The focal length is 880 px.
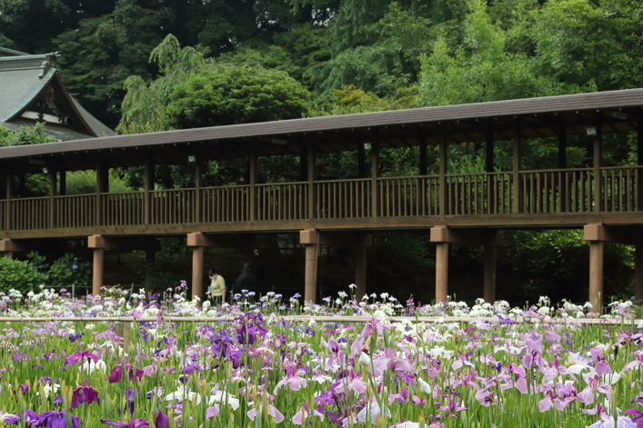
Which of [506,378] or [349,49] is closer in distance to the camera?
[506,378]

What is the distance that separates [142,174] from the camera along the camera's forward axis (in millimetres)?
24297

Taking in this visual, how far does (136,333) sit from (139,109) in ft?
89.4

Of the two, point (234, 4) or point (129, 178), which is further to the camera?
point (234, 4)

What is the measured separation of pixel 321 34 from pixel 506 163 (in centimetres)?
1654

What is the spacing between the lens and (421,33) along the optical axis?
92.2ft

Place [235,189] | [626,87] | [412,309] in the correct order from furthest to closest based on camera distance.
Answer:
[626,87] → [235,189] → [412,309]

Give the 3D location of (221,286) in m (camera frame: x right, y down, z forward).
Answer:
(-1.78, 1.29, 15.65)

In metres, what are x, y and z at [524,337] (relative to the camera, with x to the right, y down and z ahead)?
(0.70, 0.43, 2.99)

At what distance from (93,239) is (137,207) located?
120 cm

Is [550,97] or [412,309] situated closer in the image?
[412,309]

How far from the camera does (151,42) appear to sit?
4132 centimetres

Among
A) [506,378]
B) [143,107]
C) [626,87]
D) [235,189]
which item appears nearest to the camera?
[506,378]

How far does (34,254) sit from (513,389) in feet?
61.5

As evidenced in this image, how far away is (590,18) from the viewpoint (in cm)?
2171

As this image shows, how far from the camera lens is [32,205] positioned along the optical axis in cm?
2062

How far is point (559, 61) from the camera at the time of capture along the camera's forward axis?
856 inches

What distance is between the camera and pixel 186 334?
5270mm

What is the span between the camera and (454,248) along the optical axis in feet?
73.5

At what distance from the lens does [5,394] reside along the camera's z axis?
3.19m

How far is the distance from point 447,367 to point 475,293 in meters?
18.2

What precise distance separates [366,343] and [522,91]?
19.7 meters

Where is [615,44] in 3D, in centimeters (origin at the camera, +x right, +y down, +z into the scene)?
(730, -420, 2173)
